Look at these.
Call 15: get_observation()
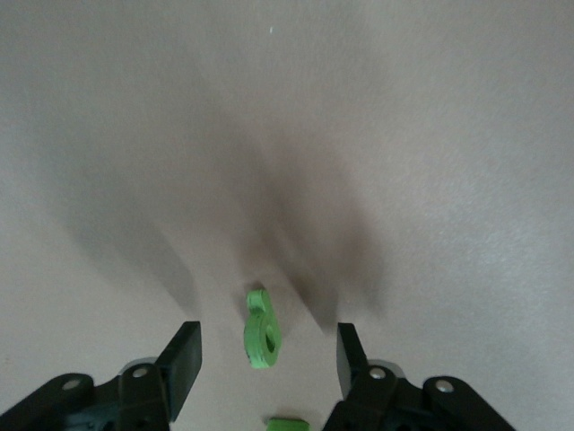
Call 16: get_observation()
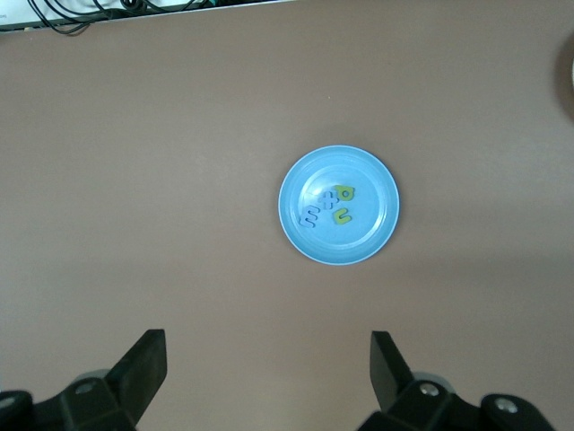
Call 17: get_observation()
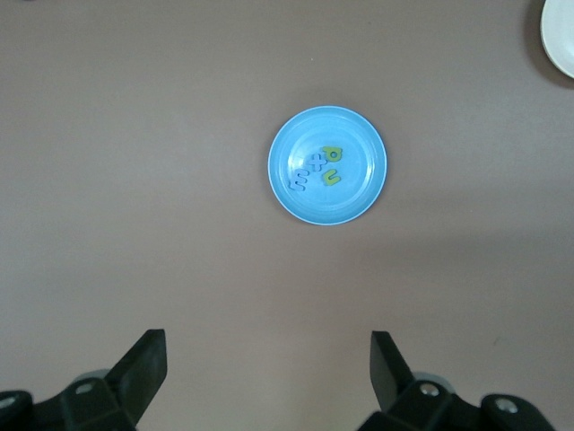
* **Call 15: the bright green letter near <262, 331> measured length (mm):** 35
